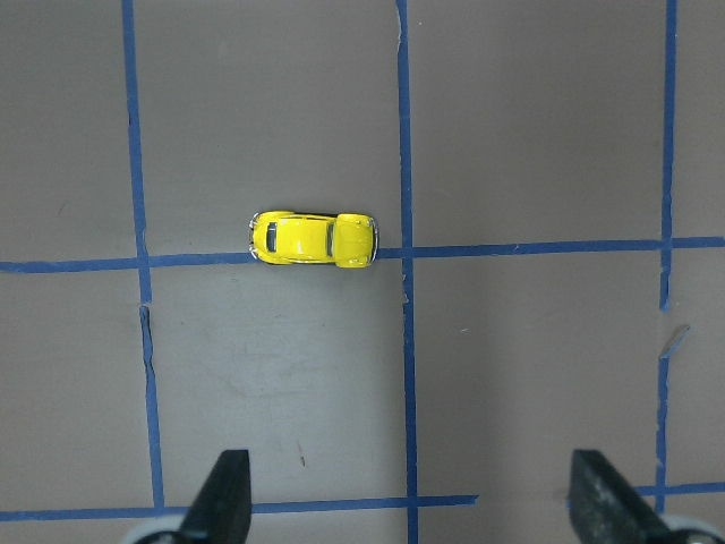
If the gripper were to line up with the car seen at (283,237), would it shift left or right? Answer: left
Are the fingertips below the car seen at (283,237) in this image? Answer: yes
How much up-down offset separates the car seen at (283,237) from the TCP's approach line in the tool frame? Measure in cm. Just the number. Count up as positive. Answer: +5.6
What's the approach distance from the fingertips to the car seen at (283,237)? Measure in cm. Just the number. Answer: 29.2
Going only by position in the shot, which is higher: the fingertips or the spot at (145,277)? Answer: the spot at (145,277)
